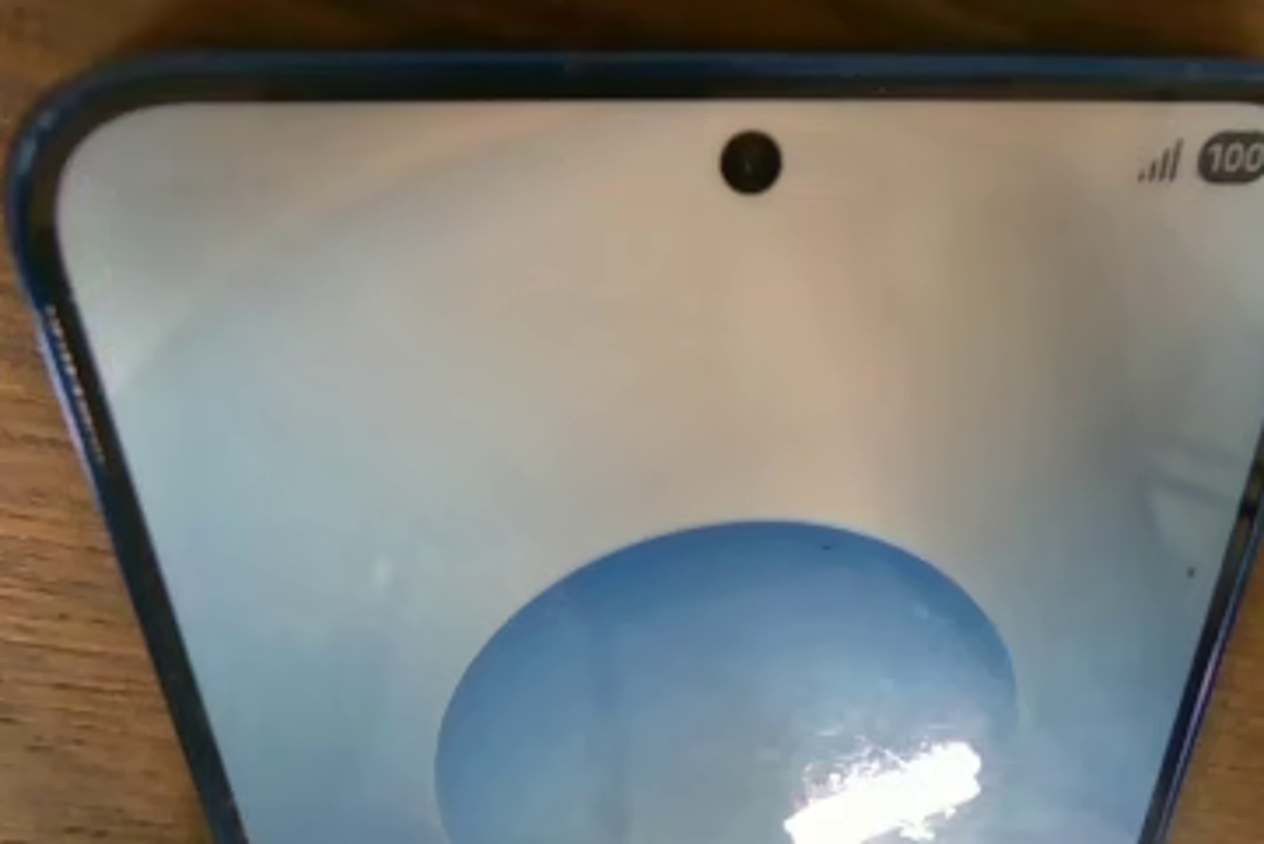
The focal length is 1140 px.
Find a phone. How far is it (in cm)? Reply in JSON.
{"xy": [684, 400], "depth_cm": 7.5}
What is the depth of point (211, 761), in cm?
8.4
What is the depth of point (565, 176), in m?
0.07
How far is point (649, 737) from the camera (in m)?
0.09
